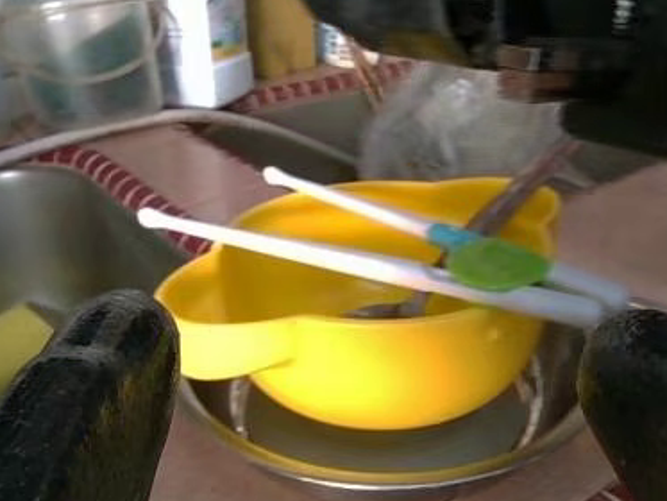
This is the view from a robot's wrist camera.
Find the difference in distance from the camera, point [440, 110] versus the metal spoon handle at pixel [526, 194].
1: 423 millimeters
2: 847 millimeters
1
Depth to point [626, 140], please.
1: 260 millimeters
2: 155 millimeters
2
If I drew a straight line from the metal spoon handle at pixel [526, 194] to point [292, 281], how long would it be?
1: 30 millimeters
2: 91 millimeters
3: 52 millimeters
2
